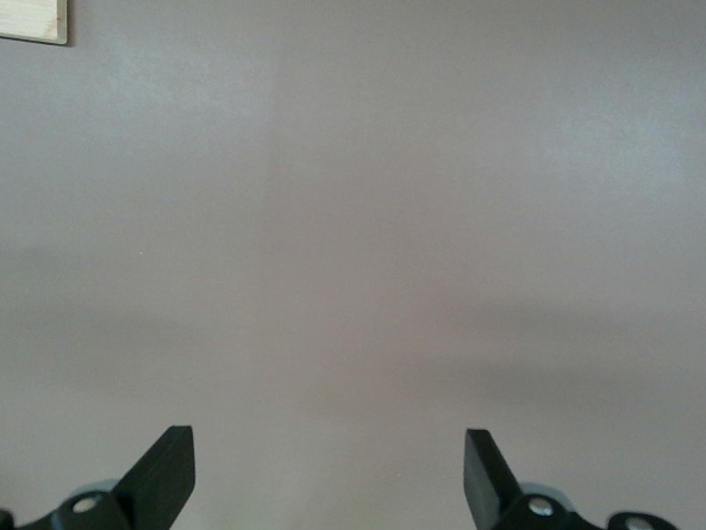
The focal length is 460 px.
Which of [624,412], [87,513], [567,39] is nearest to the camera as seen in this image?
[87,513]

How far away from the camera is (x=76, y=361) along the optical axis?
584 mm

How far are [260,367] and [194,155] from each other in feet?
0.87

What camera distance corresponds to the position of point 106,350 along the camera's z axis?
58.0 centimetres

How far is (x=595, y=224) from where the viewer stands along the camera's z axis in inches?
20.93

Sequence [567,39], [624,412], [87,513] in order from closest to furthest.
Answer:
1. [87,513]
2. [567,39]
3. [624,412]

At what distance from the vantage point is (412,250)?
54.5cm

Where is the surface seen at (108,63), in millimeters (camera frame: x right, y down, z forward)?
(-271, -223, 517)

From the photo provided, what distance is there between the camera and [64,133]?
532mm

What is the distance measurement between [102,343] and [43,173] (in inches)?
8.40

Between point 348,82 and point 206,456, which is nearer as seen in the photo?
point 348,82

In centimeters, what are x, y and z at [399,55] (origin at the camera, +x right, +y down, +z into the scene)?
(5.1, -23.0, 50.5)

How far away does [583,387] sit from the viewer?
56.9cm

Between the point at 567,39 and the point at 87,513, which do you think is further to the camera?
the point at 567,39

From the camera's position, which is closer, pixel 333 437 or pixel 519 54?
pixel 519 54

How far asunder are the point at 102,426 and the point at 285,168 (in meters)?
0.41

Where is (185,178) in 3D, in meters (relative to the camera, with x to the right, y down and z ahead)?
(-0.194, -0.100, 0.537)

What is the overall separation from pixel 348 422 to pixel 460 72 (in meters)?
0.44

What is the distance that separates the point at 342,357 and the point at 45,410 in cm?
39.1

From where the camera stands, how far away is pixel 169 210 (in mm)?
545

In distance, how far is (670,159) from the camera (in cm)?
51.5

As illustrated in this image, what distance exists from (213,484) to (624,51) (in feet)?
2.37

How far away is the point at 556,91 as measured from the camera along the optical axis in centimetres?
50.6
